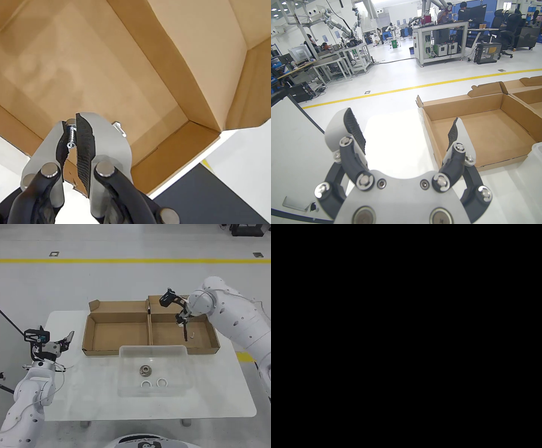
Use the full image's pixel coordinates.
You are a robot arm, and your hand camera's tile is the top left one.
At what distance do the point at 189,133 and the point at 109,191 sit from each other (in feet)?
0.91

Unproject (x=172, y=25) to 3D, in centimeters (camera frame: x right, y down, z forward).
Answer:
(3.9, -9.7, 22.1)

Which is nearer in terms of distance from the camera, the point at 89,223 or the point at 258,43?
the point at 89,223

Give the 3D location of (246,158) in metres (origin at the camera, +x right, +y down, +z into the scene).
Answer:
(0.893, 0.382, 1.666)

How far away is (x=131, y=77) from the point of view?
0.28 metres

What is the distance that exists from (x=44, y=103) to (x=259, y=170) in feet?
6.70

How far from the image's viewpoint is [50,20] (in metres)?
0.22

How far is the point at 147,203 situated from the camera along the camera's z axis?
8.0 centimetres

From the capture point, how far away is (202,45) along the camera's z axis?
264 mm

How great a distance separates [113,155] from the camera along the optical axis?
0.318 ft

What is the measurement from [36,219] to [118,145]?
5.5 centimetres

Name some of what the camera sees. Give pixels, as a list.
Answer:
- small silver threaded screw [71,139]

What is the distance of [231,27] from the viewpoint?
0.35 m

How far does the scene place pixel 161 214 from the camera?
0.07 metres

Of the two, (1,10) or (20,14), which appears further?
(20,14)

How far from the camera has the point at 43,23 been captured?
0.21 meters

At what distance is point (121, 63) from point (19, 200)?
23.8 centimetres

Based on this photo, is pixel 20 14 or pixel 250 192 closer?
pixel 20 14
